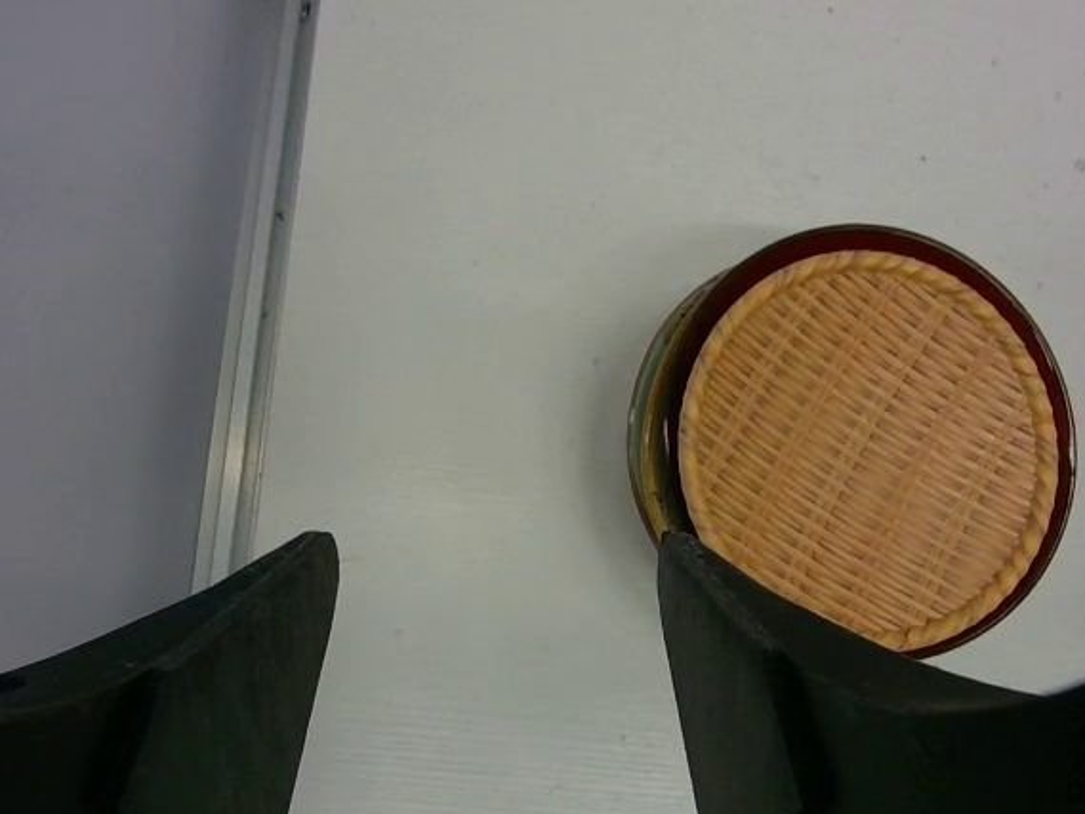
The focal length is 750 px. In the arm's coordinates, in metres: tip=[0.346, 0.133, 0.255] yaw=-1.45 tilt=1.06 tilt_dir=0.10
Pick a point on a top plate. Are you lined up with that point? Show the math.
Top plate: pixel (872, 448)
Going straight down, the gripper lands at: (493, 583)
Gap right in the picture: about 0.169 m
Gap up in the picture: about 0.056 m
Picture right, in the arm's axes = (cos(yaw), sin(yaw)) = (cos(-1.45), sin(-1.45)) = (0.121, -0.993)
Picture up, in the arm's axes = (-sin(yaw), cos(yaw)) = (0.993, 0.121)
Move = gap right * picture right + gap up * picture up = 0.169 * (0.121, -0.993) + 0.056 * (0.993, 0.121) = (0.076, -0.161) m
New position = tip + move = (0.346, 0.133) + (0.076, -0.161) = (0.422, -0.028) m
Distance to move = sqrt(0.076^2 + (-0.161)^2) = 0.178 m
Lined up (within 0.02 m)? 0.178 >= 0.02, so no
